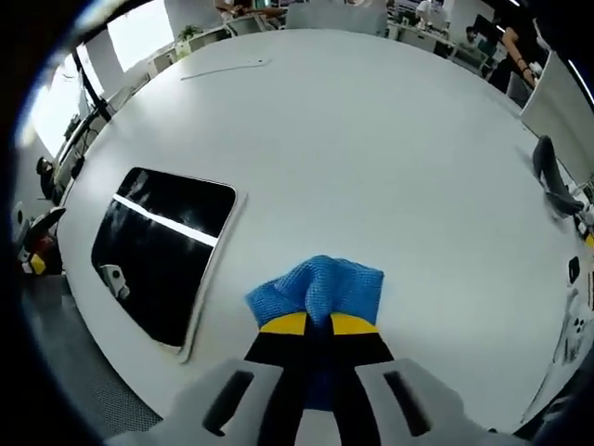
Prompt: How much farther off is the surface at (455, 113) than the surface at (377, 226) in metres? Use a full sentence.
Response: From the viewpoint, the surface at (455, 113) is farther than the surface at (377, 226) by approximately 0.083 m.

Prompt: What's the camera's distance to the surface at (464, 216) in metres? Use a full sentence.
Response: The distance between the lens and the surface at (464, 216) is 0.153 m.

Prompt: Which of the two, the surface at (375, 251) or the surface at (241, 342), is further from the camera? Use a full sentence.
Response: Looking at the surface at (375, 251) and the surface at (241, 342), the one further back is the surface at (375, 251).

Prompt: Which of these two is further from the camera: the surface at (406, 179), the surface at (234, 312)? Use a full sentence.
Response: Comparing the surface at (234, 312) and the surface at (406, 179), the more distant object is the surface at (406, 179).

Prompt: How far is the surface at (455, 113) from the surface at (377, 226) in metres? Use a full sentence.
Response: The Euclidean distance from the surface at (455, 113) to the surface at (377, 226) measures 0.305 m.

